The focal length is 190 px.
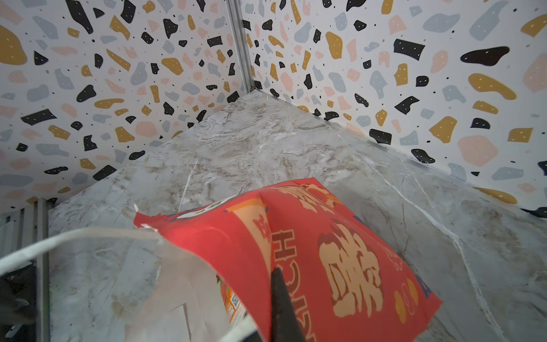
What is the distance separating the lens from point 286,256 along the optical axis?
10.3 cm

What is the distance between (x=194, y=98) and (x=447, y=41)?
2.212ft

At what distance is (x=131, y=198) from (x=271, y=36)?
22.95 inches

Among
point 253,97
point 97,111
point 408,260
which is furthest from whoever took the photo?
point 253,97

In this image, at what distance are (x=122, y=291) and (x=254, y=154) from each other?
1.240 feet

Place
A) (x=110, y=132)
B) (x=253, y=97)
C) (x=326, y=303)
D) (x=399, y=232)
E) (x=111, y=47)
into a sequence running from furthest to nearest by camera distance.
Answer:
(x=253, y=97)
(x=110, y=132)
(x=111, y=47)
(x=399, y=232)
(x=326, y=303)

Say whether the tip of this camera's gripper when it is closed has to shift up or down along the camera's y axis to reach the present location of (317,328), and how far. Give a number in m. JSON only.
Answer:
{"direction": "down", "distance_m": 0.023}

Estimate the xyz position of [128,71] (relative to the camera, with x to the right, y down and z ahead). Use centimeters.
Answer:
(-39.1, -25.4, 53.3)

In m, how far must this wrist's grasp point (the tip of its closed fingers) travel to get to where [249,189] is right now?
0.357

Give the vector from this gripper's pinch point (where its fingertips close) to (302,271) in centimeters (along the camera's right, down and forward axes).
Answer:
(1.9, 0.1, 0.9)

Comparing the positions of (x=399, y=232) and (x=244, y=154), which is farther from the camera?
(x=244, y=154)

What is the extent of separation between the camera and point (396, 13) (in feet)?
1.149

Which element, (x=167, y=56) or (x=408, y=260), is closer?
(x=408, y=260)

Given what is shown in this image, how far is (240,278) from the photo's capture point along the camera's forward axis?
0.228ft

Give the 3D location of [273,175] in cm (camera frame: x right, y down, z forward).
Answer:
(1.1, 1.5, 46.7)

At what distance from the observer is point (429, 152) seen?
0.434 m

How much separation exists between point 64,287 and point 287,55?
73.0 centimetres

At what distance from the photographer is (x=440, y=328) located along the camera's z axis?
259mm

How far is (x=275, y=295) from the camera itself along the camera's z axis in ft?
0.244

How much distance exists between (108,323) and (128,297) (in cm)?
3.9

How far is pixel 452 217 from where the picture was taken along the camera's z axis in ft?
1.144

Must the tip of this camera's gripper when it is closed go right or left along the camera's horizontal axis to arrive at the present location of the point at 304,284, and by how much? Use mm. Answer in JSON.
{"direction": "right", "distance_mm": 19}

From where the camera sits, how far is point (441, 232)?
0.334m

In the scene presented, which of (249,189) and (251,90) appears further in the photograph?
(251,90)

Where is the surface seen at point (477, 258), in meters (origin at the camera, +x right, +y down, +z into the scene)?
(0.331, 0.132, 0.304)

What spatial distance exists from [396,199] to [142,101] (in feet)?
2.358

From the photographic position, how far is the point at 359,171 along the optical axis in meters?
0.442
